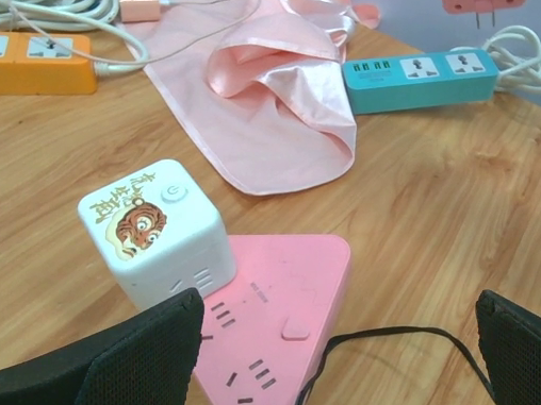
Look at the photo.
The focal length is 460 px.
Suppose a haze effect is added that grows stronger toward the top of the picture; which of the teal power strip or the white cube socket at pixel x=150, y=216 looks hazier? -> the teal power strip
If the image is turned a quarter turn counterclockwise, does the teal power strip end up higher or lower than the white cube socket? -> higher
Working rightmost-first in the camera view, which should be grasped before the other, the teal power strip or the white cube socket? -> the teal power strip
If the picture were mirrored top-to-bottom, would the teal power strip then sit nearer the bottom edge than the white cube socket? -> yes
If the camera's far clipping plane were pulled steadily inward, which of the white cube socket or the teal power strip would get clipped first? -> the teal power strip
For an observer way out past the white cube socket and the teal power strip, facing the camera, which would be the foreground object, the teal power strip or the white cube socket? -> the teal power strip
